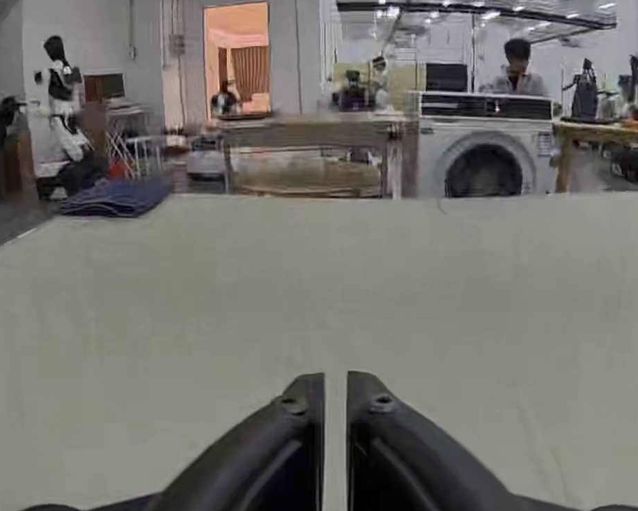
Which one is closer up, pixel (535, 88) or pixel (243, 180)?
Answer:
Pixel (243, 180).
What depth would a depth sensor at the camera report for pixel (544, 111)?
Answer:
About 1.41 m.
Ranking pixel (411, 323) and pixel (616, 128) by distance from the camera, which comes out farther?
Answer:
Pixel (616, 128).
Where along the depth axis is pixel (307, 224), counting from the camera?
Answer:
About 0.88 m.
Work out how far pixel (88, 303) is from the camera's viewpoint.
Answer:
About 0.54 m.
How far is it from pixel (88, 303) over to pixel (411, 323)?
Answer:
About 0.48 m.
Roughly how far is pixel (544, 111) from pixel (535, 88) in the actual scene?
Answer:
About 1.41 m.
